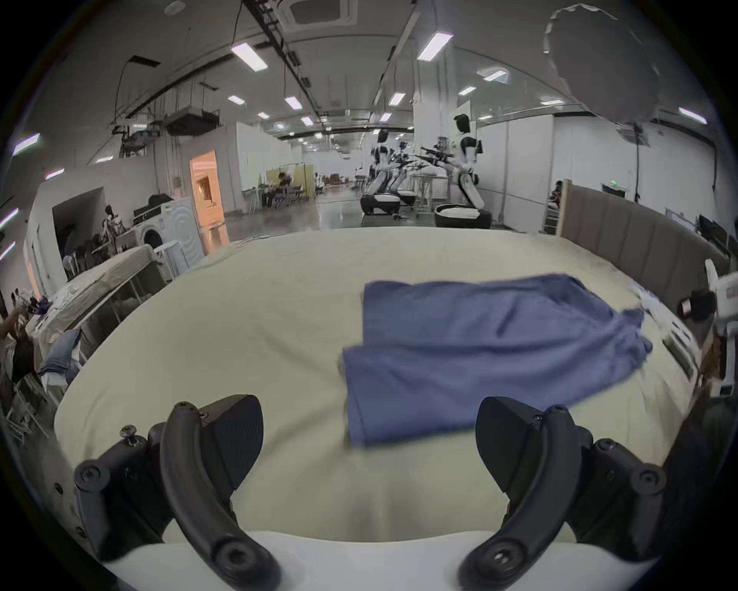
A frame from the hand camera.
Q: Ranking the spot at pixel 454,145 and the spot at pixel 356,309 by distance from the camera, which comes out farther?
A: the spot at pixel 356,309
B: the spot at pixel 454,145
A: B
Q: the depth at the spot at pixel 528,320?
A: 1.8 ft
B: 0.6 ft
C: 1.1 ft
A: C
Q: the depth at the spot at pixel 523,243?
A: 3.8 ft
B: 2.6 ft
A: B
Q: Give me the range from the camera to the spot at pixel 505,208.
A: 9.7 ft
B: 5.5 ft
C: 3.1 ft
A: A
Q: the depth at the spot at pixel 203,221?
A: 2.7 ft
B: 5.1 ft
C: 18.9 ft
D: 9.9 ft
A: C
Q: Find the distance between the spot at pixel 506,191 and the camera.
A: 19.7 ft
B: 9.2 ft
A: B
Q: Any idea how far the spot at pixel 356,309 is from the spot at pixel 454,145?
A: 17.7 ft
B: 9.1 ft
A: B
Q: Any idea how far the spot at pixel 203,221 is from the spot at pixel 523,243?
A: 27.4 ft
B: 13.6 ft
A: A
